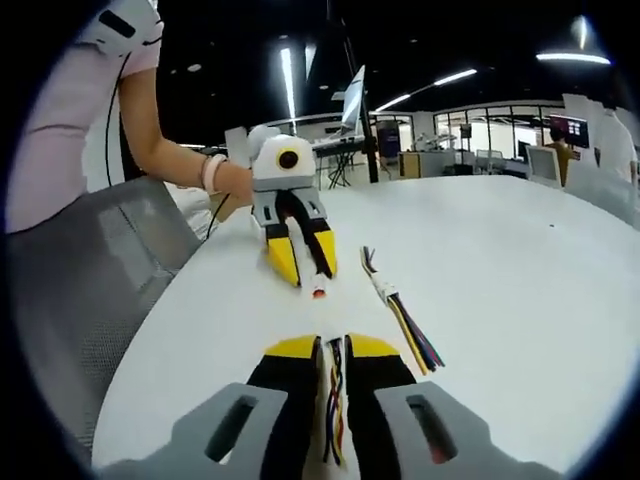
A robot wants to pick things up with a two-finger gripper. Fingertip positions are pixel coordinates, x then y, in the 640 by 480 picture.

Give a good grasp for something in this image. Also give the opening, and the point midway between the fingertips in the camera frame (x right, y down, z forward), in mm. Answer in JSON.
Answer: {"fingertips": [[369, 303], [405, 291]], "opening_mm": 31, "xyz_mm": [47, 42, 155]}

